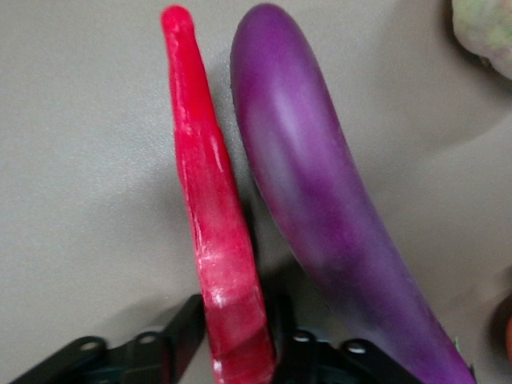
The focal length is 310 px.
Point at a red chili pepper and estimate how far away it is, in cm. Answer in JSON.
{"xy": [218, 240], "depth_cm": 12.7}
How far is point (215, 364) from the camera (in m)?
0.129
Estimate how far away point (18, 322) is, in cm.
14.4
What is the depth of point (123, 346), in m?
0.141
